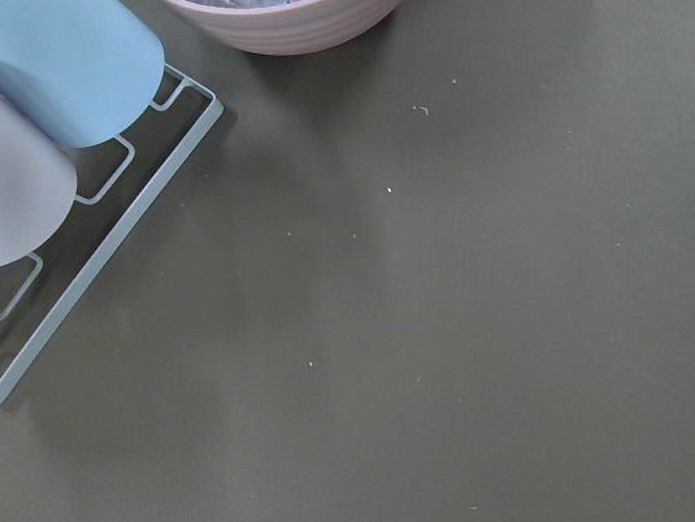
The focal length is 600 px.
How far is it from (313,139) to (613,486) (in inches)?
9.81

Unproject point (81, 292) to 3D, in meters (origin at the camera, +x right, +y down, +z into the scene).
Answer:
(-0.158, 0.019, 0.364)

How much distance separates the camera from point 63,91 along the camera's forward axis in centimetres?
26.4

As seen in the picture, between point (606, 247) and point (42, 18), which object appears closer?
point (42, 18)

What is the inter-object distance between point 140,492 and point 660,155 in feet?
1.115

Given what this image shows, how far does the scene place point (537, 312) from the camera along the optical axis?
12.65 inches

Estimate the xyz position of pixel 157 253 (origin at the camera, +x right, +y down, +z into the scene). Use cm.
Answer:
(-11.3, -0.4, 36.4)

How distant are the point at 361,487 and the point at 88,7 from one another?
26.0cm

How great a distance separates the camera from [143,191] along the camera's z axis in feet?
1.188

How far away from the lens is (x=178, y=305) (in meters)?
0.354

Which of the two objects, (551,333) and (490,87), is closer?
(551,333)

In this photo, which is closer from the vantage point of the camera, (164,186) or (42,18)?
(42,18)

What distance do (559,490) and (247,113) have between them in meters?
0.277

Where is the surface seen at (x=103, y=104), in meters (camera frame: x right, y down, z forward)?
(-0.111, -0.071, 0.277)

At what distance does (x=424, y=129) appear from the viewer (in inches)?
14.06

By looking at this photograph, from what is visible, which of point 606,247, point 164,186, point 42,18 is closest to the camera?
point 42,18

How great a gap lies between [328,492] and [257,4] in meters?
0.270

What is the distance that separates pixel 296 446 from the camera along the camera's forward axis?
324mm

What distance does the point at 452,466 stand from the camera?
309 mm

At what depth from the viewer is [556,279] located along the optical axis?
0.324 metres

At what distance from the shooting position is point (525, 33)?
36.2 cm

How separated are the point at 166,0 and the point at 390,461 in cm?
25.9

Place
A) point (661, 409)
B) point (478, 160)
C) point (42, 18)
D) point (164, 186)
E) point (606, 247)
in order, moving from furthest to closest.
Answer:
point (164, 186), point (478, 160), point (606, 247), point (661, 409), point (42, 18)
